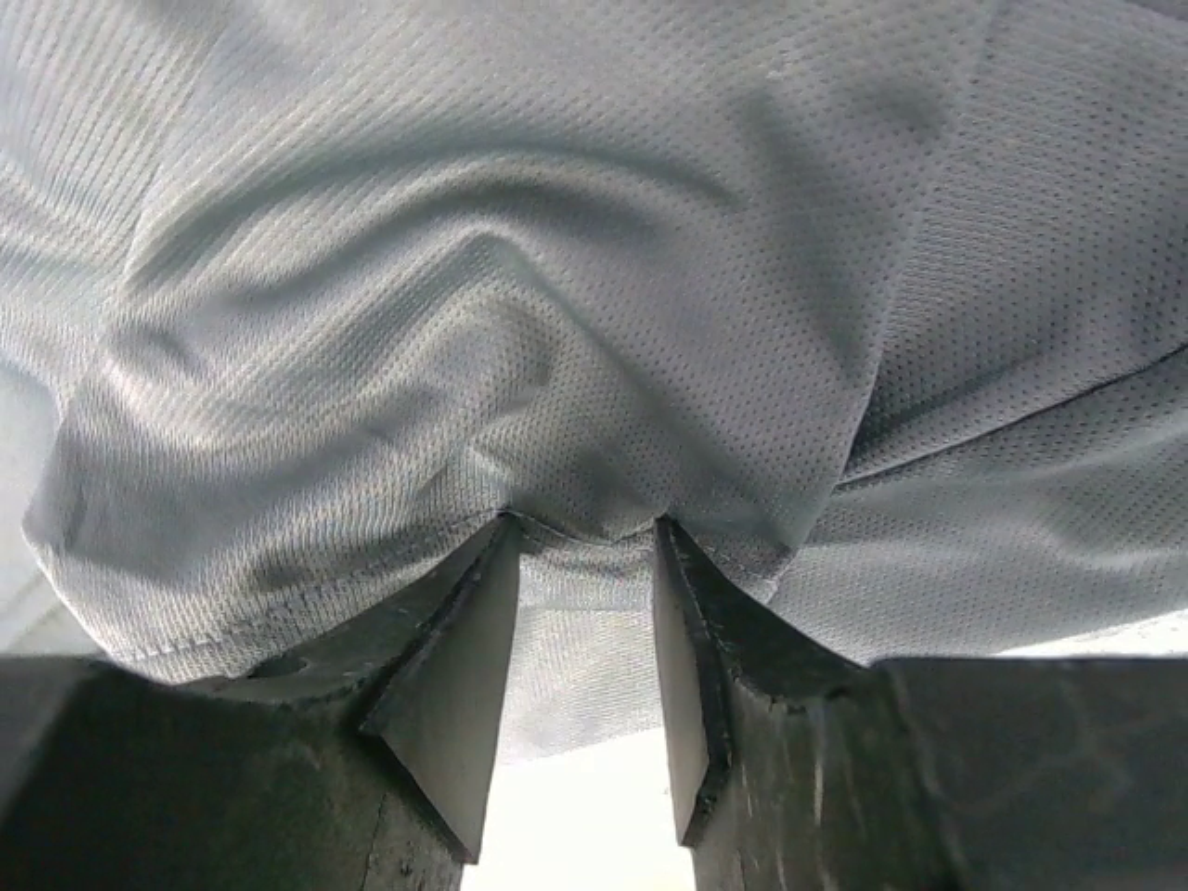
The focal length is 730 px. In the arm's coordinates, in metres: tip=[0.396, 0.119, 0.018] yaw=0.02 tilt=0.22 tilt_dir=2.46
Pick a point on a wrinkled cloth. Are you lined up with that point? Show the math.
Wrinkled cloth: at (813, 279)
Spot straight below the gripper: (587, 517)
Error right in the image ≈ 0.037 m
Error up in the image ≈ 0.055 m
Image right, in the arm's axes = (cos(yaw), sin(yaw)) = (cos(0.02), sin(0.02)) = (1.000, 0.020)
Image up, in the arm's axes = (-sin(yaw), cos(yaw)) = (-0.020, 1.000)
Move = error right × image right + error up × image up = 0.037 × (1.000, 0.020) + 0.055 × (-0.020, 1.000) = (0.036, 0.056) m
Goal = tip + move = (0.396, 0.119) + (0.036, 0.056) = (0.432, 0.175) m
Length of the move = √(0.036² + 0.056²) = 0.067 m
Lined up (within 0.02 m)? 0.067 ≥ 0.02, so no
